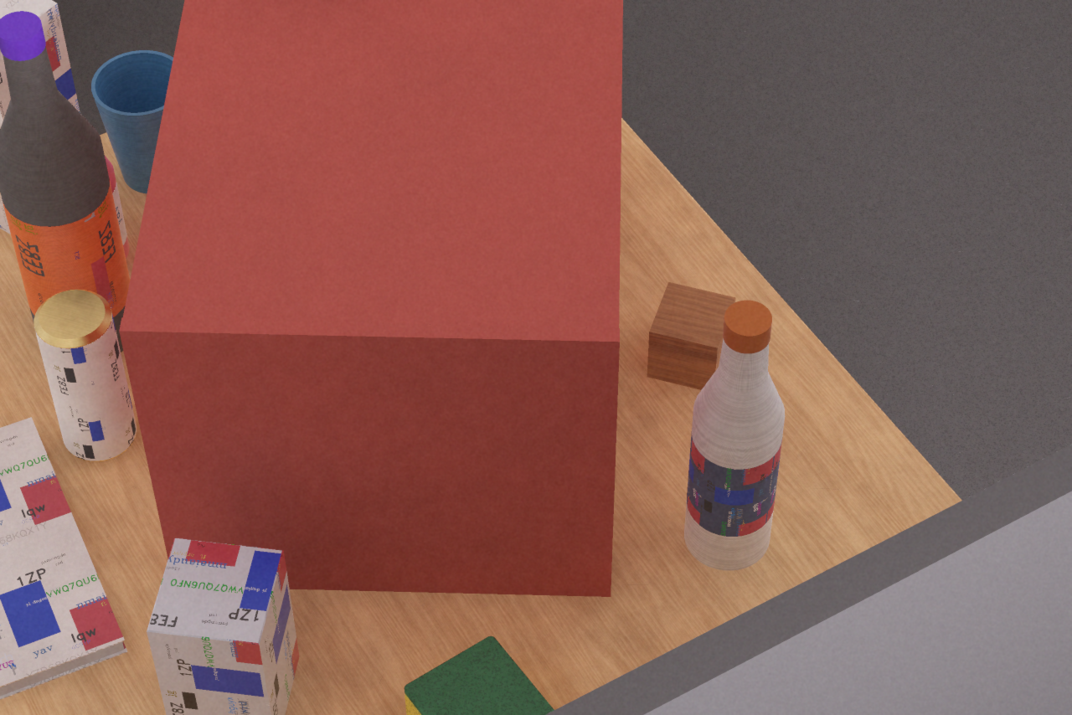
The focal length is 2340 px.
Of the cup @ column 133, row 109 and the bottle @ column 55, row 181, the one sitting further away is the cup.
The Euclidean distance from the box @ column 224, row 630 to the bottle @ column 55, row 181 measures 0.36m.
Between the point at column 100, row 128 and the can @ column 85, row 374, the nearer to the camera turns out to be the can @ column 85, row 374.
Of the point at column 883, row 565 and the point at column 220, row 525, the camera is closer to the point at column 883, row 565.
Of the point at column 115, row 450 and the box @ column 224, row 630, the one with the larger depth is the point at column 115, row 450.
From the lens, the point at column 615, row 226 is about 1.46m away.
